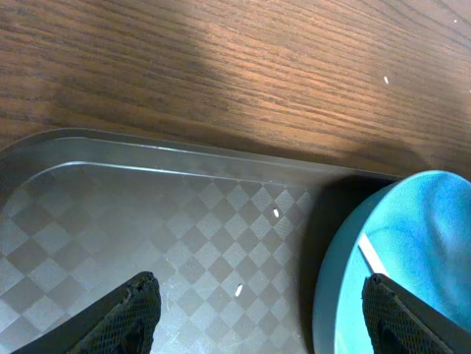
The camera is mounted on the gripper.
the light-blue cup sideways correction = right by 0.144 m
end effector to the light-blue cup axial = 0.159 m
